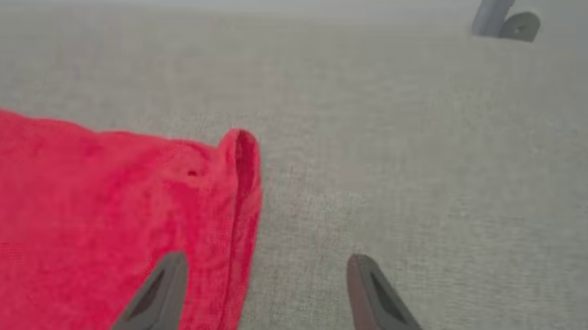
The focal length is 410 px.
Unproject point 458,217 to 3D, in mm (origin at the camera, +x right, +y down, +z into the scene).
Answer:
(85, 28, 215)

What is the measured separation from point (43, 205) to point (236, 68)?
0.489 ft

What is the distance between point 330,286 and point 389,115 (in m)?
0.120

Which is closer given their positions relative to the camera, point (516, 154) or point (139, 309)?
point (139, 309)

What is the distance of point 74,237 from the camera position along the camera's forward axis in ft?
0.614

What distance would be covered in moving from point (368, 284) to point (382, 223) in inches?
4.58

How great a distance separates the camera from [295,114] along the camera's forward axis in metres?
0.252

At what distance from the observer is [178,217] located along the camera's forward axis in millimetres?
191

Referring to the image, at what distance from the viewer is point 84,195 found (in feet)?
0.660

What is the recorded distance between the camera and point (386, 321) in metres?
0.084

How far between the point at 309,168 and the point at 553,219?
131 millimetres

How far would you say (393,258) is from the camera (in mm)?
197

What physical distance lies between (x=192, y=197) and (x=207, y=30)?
0.536 feet

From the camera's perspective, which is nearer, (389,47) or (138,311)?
(138,311)

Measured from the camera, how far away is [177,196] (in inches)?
7.73

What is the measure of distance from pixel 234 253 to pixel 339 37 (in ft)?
0.636

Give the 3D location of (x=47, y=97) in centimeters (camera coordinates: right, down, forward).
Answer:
(-15.6, -4.3, 24.9)

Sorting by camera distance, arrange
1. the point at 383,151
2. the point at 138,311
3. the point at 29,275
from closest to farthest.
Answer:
the point at 138,311 → the point at 29,275 → the point at 383,151

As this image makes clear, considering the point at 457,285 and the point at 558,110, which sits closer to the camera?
the point at 457,285

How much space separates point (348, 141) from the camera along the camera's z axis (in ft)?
0.791

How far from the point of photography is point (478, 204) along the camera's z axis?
22.1 centimetres

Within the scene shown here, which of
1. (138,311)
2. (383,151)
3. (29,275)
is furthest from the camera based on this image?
(383,151)

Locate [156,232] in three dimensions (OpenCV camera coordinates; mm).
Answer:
(-66, 32, 188)
